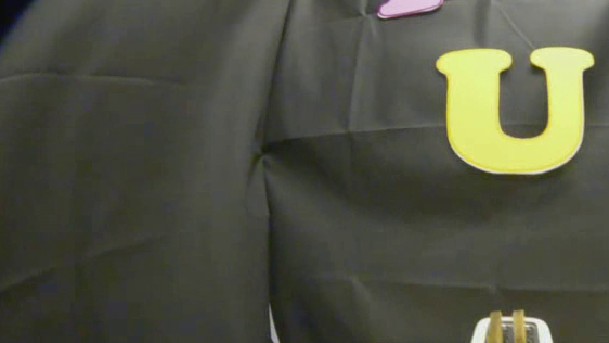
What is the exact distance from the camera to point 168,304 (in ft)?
2.329

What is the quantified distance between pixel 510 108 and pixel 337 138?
0.416 meters

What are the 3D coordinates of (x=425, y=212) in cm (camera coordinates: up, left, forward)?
(-10.1, -26.4, 72.3)

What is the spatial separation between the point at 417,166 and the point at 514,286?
37.0cm

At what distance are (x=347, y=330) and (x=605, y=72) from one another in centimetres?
95.6

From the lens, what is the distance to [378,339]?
2.574 feet

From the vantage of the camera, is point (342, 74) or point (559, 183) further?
point (342, 74)

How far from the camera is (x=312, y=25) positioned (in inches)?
37.96

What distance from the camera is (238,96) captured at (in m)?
0.936

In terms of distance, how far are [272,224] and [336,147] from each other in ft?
1.012

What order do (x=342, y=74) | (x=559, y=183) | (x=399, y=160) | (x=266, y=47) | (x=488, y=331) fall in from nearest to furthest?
(x=488, y=331)
(x=559, y=183)
(x=399, y=160)
(x=342, y=74)
(x=266, y=47)

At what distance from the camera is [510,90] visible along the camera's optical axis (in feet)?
2.061

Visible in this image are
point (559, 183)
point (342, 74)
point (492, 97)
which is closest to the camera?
point (559, 183)

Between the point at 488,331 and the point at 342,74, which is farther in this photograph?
the point at 342,74

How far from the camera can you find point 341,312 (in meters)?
0.845

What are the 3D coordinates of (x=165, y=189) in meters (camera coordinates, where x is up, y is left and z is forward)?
(-0.028, 0.330, 0.762)

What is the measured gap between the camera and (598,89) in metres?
0.501

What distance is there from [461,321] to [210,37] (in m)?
1.037

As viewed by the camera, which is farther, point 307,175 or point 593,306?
point 307,175

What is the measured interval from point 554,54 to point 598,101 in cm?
15.1

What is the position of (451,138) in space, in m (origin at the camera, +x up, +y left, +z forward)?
(0.087, -0.306, 0.693)

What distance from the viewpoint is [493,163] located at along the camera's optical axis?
0.637 meters

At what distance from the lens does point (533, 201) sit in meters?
0.577
